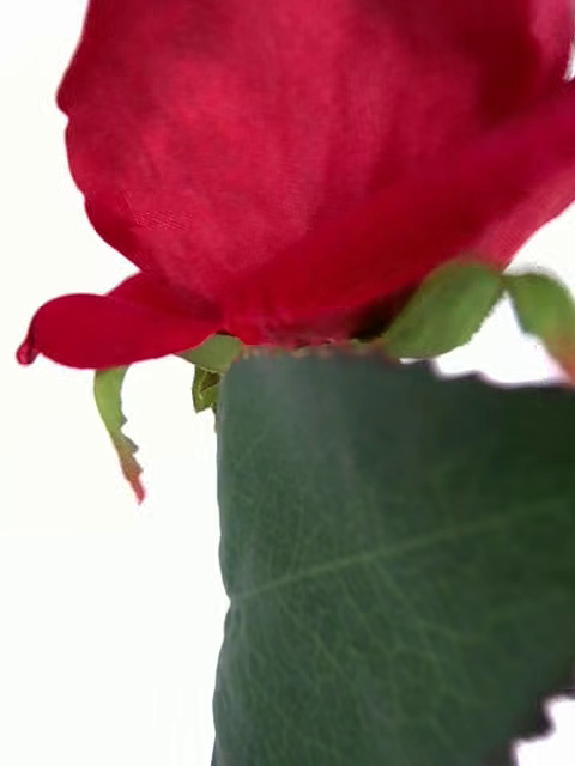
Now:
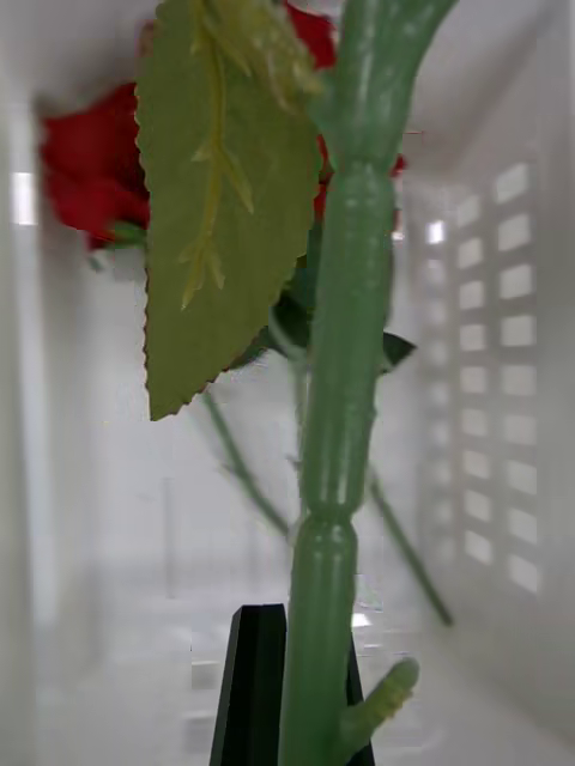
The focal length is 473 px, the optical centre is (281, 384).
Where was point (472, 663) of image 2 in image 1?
out of view
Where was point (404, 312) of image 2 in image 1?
out of view
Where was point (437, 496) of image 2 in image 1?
out of view
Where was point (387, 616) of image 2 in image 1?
out of view
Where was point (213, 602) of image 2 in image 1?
out of view
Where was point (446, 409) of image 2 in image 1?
out of view
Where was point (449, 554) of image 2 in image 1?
out of view
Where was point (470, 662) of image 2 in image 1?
out of view
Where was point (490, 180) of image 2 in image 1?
out of view
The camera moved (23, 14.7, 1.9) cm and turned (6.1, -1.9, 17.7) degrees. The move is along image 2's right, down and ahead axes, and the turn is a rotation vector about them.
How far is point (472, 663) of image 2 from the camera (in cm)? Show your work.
In image 1: out of view, so can't triangulate
Depth ~ 27.6 cm
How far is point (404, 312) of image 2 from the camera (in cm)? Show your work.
In image 1: out of view, so can't triangulate
Depth ~ 30.2 cm
